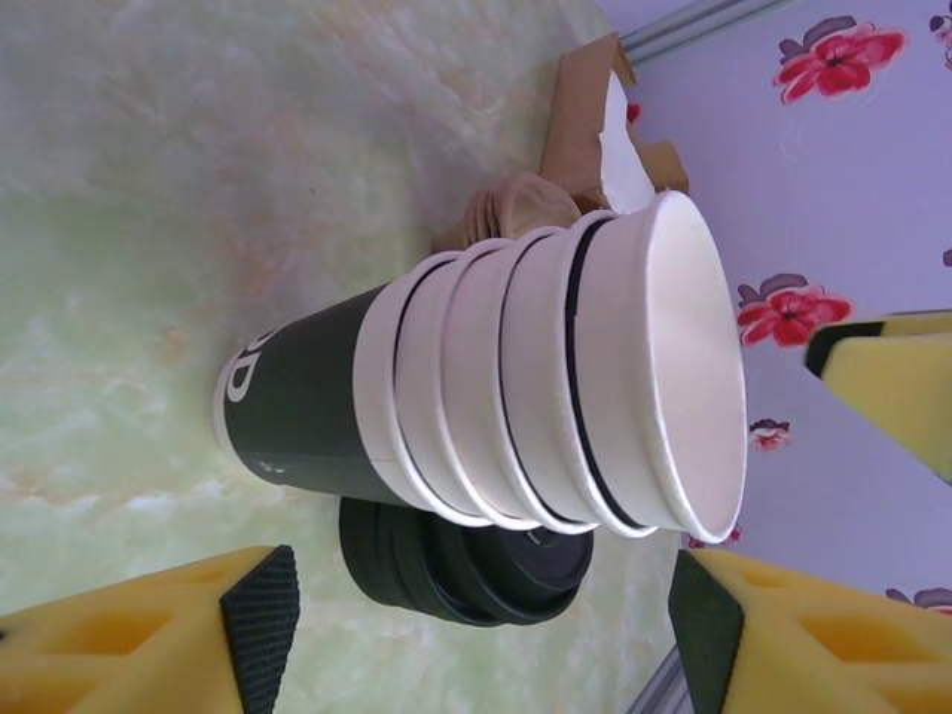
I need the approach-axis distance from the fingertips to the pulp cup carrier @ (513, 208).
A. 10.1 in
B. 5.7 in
A. 10.1 in
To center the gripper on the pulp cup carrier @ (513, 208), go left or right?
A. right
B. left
A. right
